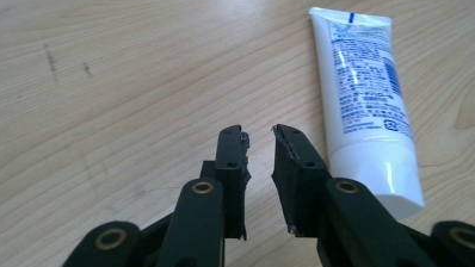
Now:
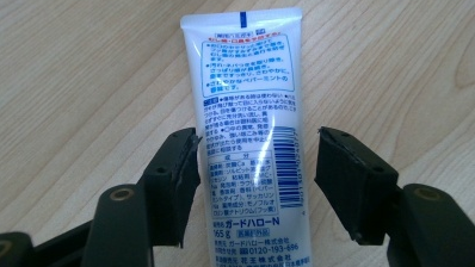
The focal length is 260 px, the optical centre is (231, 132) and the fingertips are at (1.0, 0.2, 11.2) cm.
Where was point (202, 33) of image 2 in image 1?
[325, 18]
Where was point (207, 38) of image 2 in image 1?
[329, 20]
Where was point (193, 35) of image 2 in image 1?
[320, 18]
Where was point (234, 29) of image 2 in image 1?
[345, 22]
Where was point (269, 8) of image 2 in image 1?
[370, 14]
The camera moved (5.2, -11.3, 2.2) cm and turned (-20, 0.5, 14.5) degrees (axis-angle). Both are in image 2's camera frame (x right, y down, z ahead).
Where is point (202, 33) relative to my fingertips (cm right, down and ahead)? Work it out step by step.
Same point in image 1: (325, 18)
Lens distortion: small
With the camera's turn undone = (325, 18) rotated by (20, -0.5, -14.5) degrees = (295, -143)
Parallax in y = -143 - 33 = -176 px
Pixels from centre = -143 - 132 = -275 px
Depth = (focal length * move down - pixels from centre * move ahead) / parallax = (260 * (-11.3) - (-275) * 2.2) / (-176) = (-2938 - (-605)) / (-176) = -2333 / (-176) = 13.3 cm
Right of the camera = (x - centre x) * depth / focal length = (202 - 231) * 13.3 / 260 = -1.5 cm
Down from the camera = (y - centre y) * depth / focal length = (33 - 132) * 13.3 / 260 = -5.1 cm
Offset = (right, down, depth) - fingertips = (-1.5, -5.1, 13.3) - (1.0, 0.2, 11.2) = (-2.5, -5.3, 2.1) cm
Between the fingers? no
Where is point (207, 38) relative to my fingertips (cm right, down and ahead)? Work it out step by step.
Same point in image 1: (329, 20)
Lens distortion: small
With the camera's turn undone = (329, 20) rotated by (20, -0.5, -14.5) degrees = (300, -142)
Parallax in y = -142 - 38 = -180 px
Pixels from centre = -142 - 132 = -274 px
Depth = (focal length * move down - pixels from centre * move ahead) / parallax = (260 * (-11.3) - (-274) * 2.2) / (-180) = (-2938 - (-602.8)) / (-180) = -2335.2 / (-180) = 13.0 cm
Right of the camera = (x - centre x) * depth / focal length = (207 - 231) * 13.0 / 260 = -1.2 cm
Down from the camera = (y - centre y) * depth / focal length = (38 - 132) * 13.0 / 260 = -4.7 cm
Offset = (right, down, depth) - fingertips = (-1.2, -4.7, 13.0) - (1.0, 0.2, 11.2) = (-2.2, -4.9, 1.8) cm
Between the fingers? no
